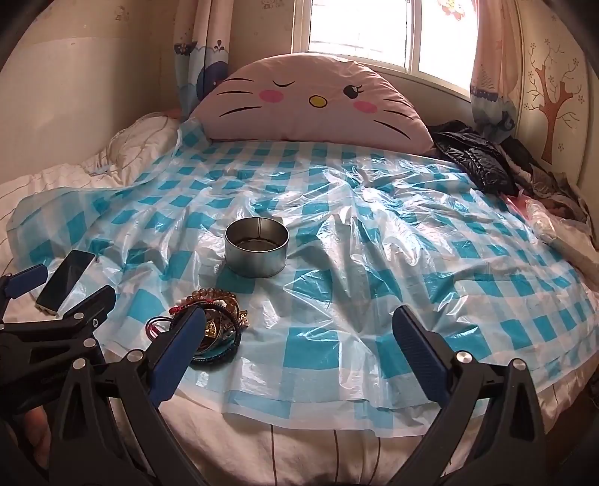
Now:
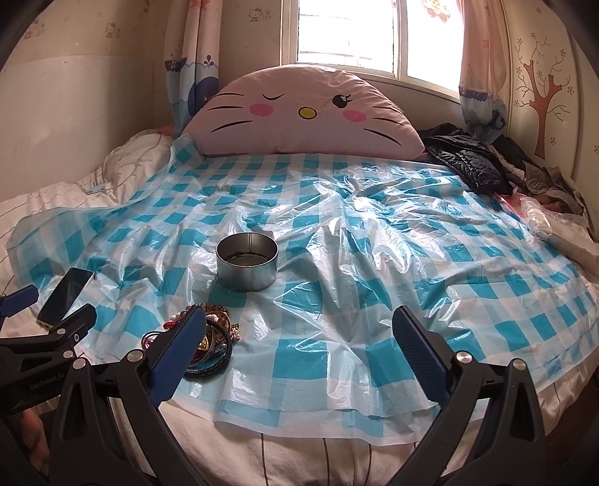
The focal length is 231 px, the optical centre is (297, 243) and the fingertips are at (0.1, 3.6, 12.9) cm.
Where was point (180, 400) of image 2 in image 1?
[187, 390]
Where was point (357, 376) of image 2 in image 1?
[367, 366]
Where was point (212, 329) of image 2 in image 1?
[220, 316]
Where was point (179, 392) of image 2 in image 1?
[185, 381]
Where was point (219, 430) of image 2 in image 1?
[228, 422]
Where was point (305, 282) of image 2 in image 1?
[315, 270]
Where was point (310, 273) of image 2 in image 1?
[320, 261]
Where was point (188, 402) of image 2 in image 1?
[195, 392]
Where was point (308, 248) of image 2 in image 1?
[318, 235]
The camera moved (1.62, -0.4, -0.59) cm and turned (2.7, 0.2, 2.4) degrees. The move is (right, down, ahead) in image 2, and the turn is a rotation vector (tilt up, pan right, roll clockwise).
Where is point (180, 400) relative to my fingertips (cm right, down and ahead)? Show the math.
In image 1: (187, 390)
Lens distortion: too large to triangulate
Depth ≈ 16.3 cm
Right of the camera ≈ -11.3 cm
Down from the camera ≈ 15.2 cm
From the fingertips = (right, down, depth) - fingertips = (-11.3, 15.2, 16.3) - (0.1, 3.6, 12.9) = (-11.4, 11.6, 3.4) cm
Between the fingers? no
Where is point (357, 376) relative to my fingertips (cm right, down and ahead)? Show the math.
In image 1: (367, 366)
Lens distortion: too large to triangulate
Depth ≈ 21.3 cm
Right of the camera ≈ 6.4 cm
Down from the camera ≈ 14.3 cm
From the fingertips = (right, down, depth) - fingertips = (6.4, 14.3, 21.3) - (0.1, 3.6, 12.9) = (6.3, 10.7, 8.4) cm
Between the fingers? no
